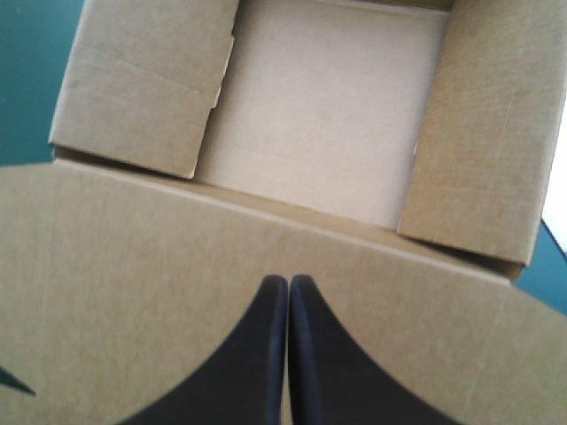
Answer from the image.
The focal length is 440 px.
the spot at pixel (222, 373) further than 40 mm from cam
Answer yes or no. Yes.
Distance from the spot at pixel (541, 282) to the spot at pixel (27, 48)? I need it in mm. 456 mm.
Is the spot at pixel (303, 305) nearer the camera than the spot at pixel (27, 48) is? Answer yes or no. Yes.
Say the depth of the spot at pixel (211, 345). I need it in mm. 236 mm.
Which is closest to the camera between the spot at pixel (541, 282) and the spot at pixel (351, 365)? The spot at pixel (351, 365).
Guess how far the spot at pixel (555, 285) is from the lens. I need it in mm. 294 mm.
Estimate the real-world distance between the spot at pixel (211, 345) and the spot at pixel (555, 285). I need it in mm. 229 mm.
